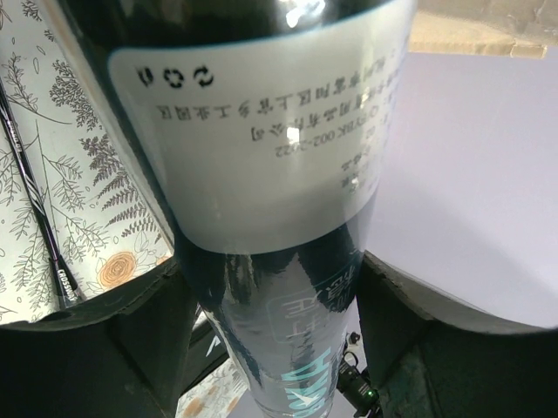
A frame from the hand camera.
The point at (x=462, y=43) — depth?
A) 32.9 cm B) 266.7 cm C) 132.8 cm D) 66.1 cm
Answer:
A
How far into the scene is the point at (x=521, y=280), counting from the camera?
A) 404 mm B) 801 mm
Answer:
B
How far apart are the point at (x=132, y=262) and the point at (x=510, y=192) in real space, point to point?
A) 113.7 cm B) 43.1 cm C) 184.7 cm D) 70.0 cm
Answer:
D
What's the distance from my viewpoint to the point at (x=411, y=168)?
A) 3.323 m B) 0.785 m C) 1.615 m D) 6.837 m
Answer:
B
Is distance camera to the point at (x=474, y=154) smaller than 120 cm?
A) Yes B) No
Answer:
A
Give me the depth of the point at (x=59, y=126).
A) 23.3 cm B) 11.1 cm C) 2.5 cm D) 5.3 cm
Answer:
A
